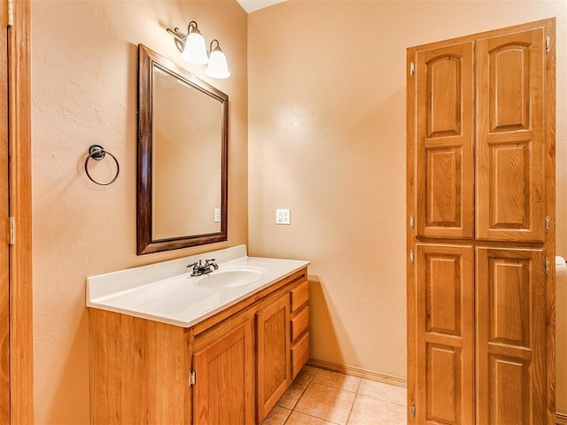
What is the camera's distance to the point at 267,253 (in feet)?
7.68

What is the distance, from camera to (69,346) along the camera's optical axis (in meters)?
1.19

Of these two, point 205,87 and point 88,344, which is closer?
point 88,344

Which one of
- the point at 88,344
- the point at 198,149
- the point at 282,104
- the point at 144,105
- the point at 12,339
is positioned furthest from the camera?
the point at 282,104

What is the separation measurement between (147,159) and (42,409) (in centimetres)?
112

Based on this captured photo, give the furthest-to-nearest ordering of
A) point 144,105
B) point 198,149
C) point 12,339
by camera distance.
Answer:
point 198,149
point 144,105
point 12,339

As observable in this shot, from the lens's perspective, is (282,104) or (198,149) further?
(282,104)

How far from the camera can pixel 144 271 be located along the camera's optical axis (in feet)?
4.87

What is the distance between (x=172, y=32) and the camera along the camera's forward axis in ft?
5.39

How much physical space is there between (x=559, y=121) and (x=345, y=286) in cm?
155

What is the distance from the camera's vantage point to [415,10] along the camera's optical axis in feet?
6.15

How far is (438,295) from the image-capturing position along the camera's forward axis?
4.74 ft

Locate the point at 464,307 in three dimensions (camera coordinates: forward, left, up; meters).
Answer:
(1.39, -0.86, -0.45)

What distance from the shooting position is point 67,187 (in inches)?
47.1

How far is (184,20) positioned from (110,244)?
138 centimetres

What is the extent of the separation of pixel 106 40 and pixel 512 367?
2.37 m

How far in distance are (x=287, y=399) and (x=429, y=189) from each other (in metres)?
1.53

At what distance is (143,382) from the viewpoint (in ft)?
3.74

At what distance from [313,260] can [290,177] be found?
25.9 inches

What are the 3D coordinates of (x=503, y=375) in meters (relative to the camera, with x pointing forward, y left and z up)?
(1.33, -1.00, -0.74)

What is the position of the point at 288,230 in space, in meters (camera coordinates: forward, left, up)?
(2.27, -0.04, -0.14)

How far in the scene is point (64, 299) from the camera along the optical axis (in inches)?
46.3

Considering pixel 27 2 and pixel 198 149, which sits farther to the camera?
pixel 198 149
